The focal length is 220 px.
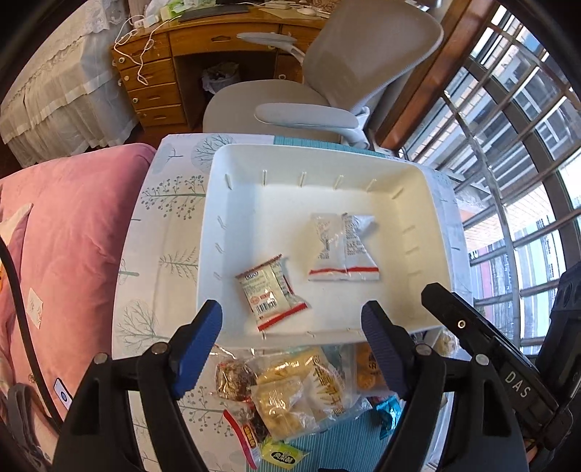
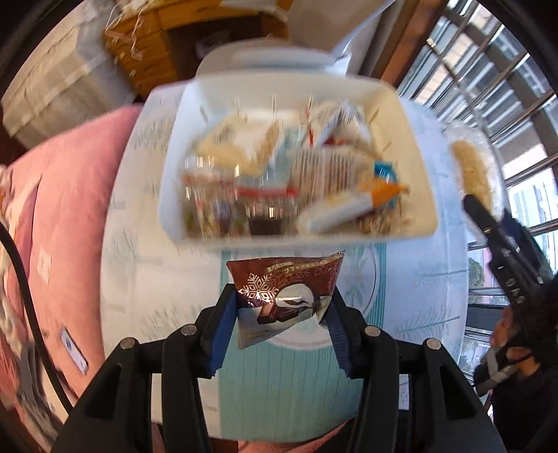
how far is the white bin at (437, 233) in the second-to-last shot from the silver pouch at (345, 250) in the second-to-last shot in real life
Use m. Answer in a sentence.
Taking depth into account, the silver pouch at (345, 250) in the second-to-last shot and the white bin at (437, 233) in the second-to-last shot are 0.145 meters apart.
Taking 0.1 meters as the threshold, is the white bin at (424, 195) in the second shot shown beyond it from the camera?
Yes.
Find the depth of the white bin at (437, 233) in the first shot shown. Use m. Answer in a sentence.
From the lens, the white bin at (437, 233) in the first shot shown is about 0.274 meters away.
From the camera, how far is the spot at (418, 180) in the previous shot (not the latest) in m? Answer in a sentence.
From the lens, the spot at (418, 180) in the previous shot (not the latest) is about 0.308 meters away.
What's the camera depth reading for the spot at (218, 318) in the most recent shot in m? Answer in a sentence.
From where the picture was taken, the spot at (218, 318) in the most recent shot is about 0.083 meters away.
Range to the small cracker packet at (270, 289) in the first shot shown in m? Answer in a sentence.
The small cracker packet at (270, 289) in the first shot shown sits 0.286 meters from the camera.
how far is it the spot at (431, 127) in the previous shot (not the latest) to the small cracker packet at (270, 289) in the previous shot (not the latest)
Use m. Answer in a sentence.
A string stretched from the spot at (431, 127) in the previous shot (not the latest) to the small cracker packet at (270, 289) in the previous shot (not the latest) would measure 0.896 meters.
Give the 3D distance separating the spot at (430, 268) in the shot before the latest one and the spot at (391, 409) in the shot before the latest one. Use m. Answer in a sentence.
The Euclidean distance from the spot at (430, 268) in the shot before the latest one to the spot at (391, 409) in the shot before the latest one measures 0.224 meters.
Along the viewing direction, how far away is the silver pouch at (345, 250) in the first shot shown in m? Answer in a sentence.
As far as I can tell, the silver pouch at (345, 250) in the first shot shown is 0.283 meters from the camera.
